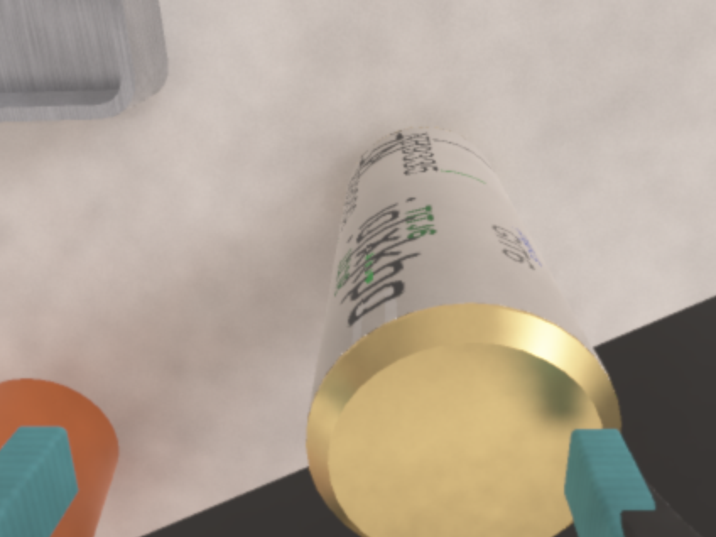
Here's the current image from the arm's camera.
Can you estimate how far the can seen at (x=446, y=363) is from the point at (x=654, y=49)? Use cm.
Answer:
15.9 centimeters
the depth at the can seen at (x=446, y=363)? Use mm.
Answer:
99 millimeters
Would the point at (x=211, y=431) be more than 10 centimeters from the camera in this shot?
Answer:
yes
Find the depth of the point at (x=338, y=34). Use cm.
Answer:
20.6 centimeters
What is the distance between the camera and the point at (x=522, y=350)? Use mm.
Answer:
98 millimeters
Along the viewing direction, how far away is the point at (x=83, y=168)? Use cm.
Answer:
22.9 centimeters
